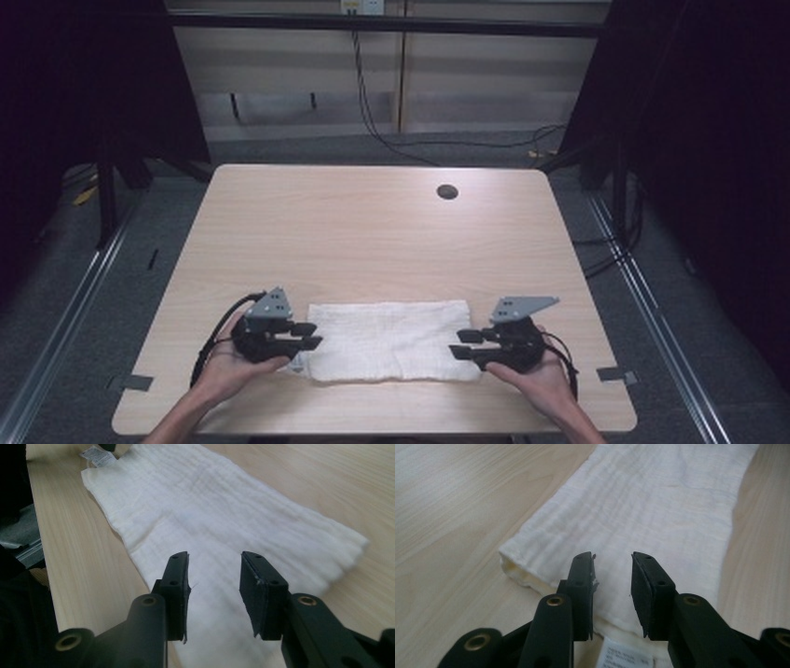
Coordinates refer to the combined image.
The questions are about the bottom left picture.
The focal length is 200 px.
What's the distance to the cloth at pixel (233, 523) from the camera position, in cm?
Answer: 18.5 cm.
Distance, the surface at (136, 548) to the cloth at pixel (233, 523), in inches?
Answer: 3.7 in.
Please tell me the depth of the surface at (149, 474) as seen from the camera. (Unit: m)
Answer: 0.253 m.
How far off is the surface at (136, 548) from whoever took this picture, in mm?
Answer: 191 mm.
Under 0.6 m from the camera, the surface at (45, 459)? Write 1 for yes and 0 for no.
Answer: 1
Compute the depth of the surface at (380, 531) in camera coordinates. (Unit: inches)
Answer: 6.1 in.
